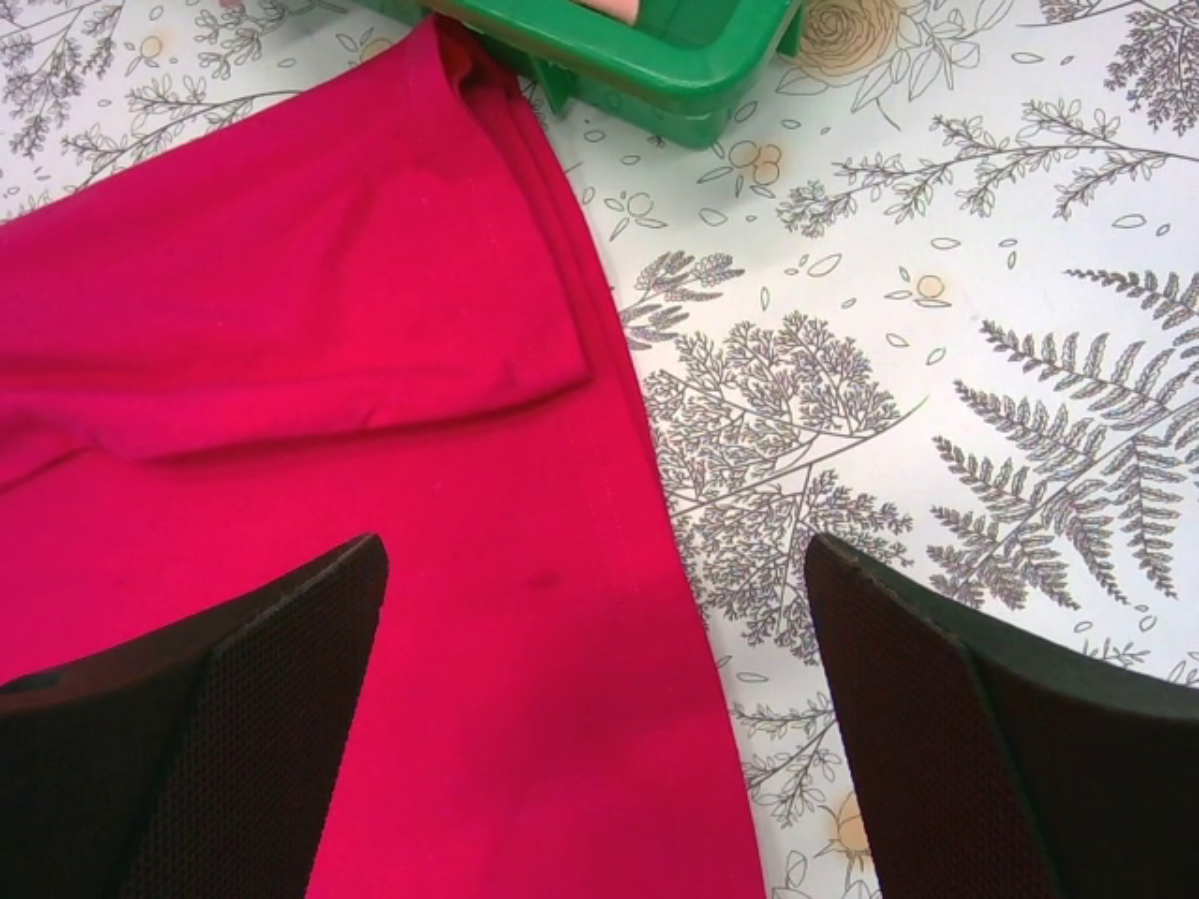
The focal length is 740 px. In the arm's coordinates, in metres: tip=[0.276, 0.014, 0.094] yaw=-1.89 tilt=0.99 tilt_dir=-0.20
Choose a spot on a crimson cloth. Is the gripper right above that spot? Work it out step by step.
Crimson cloth: pixel (326, 326)
Going straight down, the gripper lands at: (643, 546)
Offset right in the picture: about -0.107 m
Offset up in the picture: about 0.073 m
Picture right, in the arm's axes = (cos(yaw), sin(yaw)) = (cos(-1.89), sin(-1.89)) = (-0.314, -0.949)
Picture up, in the arm's axes = (-sin(yaw), cos(yaw)) = (0.949, -0.314)
Move = offset right * picture right + offset up * picture up = -0.107 * (-0.314, -0.949) + 0.073 * (0.949, -0.314) = (0.103, 0.079) m
Goal = tip + move = (0.276, 0.014) + (0.103, 0.079) = (0.379, 0.093) m
Distance to move = sqrt(0.103^2 + 0.079^2) = 0.130 m
Lined up (within 0.02 m)? 0.130 >= 0.02, so no
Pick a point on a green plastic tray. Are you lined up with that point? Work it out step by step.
Green plastic tray: pixel (671, 73)
Going straight down, the gripper lands at: (643, 546)
Offset right in the picture: about 0.015 m
Offset up in the picture: about 0.114 m
Picture right, in the arm's axes = (cos(yaw), sin(yaw)) = (cos(-1.89), sin(-1.89)) = (-0.314, -0.949)
Picture up, in the arm's axes = (-sin(yaw), cos(yaw)) = (0.949, -0.314)
Move = offset right * picture right + offset up * picture up = 0.015 * (-0.314, -0.949) + 0.114 * (0.949, -0.314) = (0.103, -0.050) m
Goal = tip + move = (0.276, 0.014) + (0.103, -0.050) = (0.379, -0.036) m
Distance to move = sqrt(0.103^2 + (-0.050)^2) = 0.114 m
Lined up (within 0.02 m)? 0.114 >= 0.02, so no
